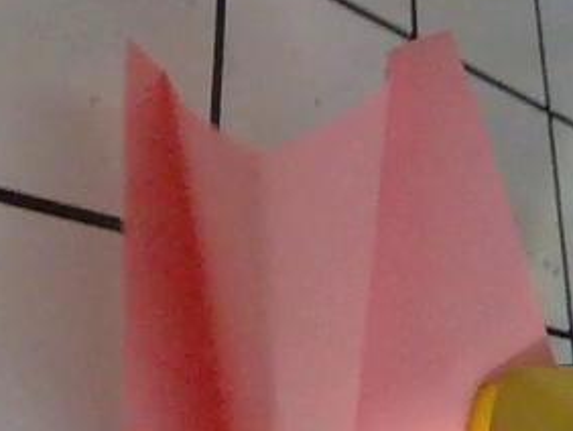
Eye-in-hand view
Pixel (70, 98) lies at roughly 20 cm from the camera.
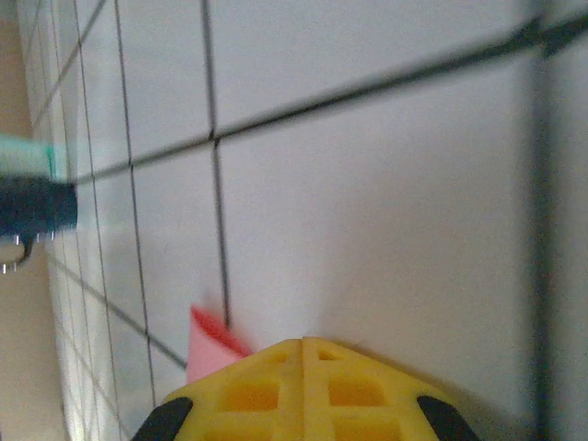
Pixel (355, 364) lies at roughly 7 cm from the camera.
